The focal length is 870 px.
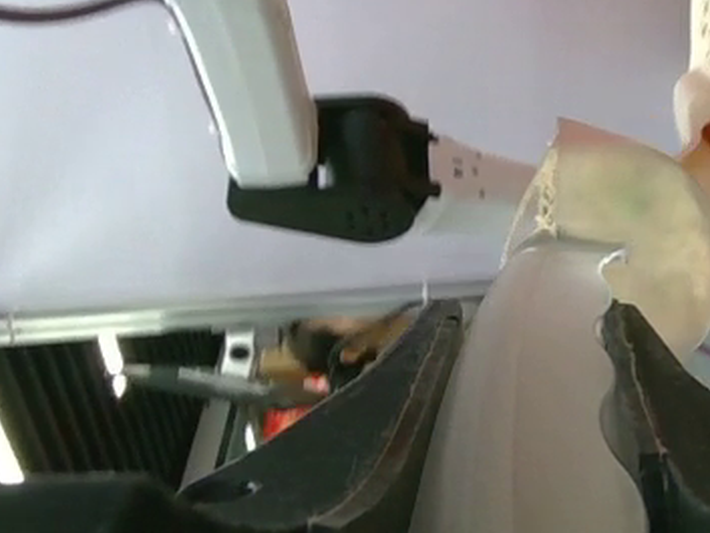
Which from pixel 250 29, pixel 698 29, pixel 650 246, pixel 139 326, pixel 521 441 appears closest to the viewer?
pixel 521 441

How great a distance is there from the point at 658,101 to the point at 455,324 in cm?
93.4

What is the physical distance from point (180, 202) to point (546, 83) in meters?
0.450

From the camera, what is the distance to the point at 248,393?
1.097m

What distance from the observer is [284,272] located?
3.657 ft

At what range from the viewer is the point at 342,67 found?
0.984 metres

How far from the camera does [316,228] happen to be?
61.1 centimetres

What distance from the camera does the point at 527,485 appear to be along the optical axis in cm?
9.2

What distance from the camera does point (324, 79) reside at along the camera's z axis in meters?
0.995

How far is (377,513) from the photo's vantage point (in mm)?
78

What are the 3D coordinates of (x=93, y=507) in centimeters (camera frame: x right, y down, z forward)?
(-1.1, 1.0, 4.0)

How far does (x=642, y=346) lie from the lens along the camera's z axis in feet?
0.363

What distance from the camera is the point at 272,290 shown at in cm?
113.2

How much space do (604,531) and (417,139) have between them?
550 millimetres

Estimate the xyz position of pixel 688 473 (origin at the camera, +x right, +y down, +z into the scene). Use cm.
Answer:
(2.8, 1.8, 7.1)

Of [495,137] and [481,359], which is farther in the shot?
[495,137]

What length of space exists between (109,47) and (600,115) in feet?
1.799

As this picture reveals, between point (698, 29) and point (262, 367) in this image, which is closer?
point (698, 29)

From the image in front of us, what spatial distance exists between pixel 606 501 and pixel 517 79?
0.933 m

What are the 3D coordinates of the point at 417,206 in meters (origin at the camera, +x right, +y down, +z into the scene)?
(0.045, -0.042, 0.609)

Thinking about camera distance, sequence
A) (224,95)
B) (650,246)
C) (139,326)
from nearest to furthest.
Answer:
(650,246), (224,95), (139,326)

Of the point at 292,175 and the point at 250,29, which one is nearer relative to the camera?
the point at 250,29

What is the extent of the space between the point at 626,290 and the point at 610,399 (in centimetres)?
5.3
